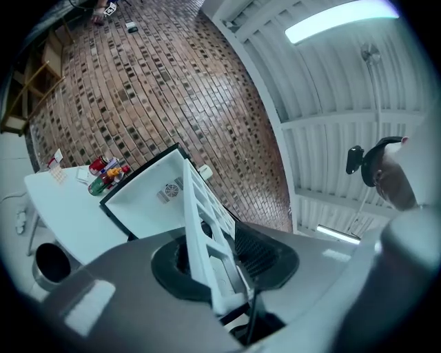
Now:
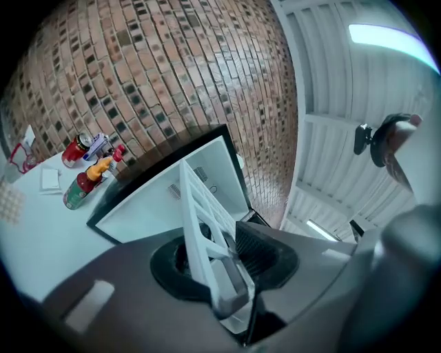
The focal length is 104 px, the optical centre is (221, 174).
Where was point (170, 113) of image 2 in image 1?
[159, 143]
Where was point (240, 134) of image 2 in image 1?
[214, 151]
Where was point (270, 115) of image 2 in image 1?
[240, 132]
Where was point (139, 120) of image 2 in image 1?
[139, 149]
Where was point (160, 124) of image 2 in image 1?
[152, 151]
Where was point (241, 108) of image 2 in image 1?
[211, 132]
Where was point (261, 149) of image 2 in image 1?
[239, 162]
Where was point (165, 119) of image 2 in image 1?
[156, 148]
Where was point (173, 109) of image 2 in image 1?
[160, 141]
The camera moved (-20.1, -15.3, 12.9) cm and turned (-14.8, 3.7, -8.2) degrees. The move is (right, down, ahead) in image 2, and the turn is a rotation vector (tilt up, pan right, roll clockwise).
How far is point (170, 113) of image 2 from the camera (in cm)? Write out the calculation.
Same point in image 1: (159, 143)
Lens distortion: too large to triangulate
Depth by eye ≈ 42.9 cm
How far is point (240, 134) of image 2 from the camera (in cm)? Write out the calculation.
Same point in image 1: (214, 151)
Lens distortion: small
Without the rotation = (214, 151) rotated by (14.8, -3.7, 8.2) degrees = (212, 119)
Shift in x = 212 − 240 = -28 px
Pixels from centre = 212 − 221 = -9 px
Depth = (focal length × move right − pixels from centre × move ahead) ÷ shift = (104 × (-20.1) − (-9) × 12.9) ÷ (-28) = (-2090.4 − (-116.1)) ÷ (-28) = -1974.3 ÷ (-28) = 70.5 cm
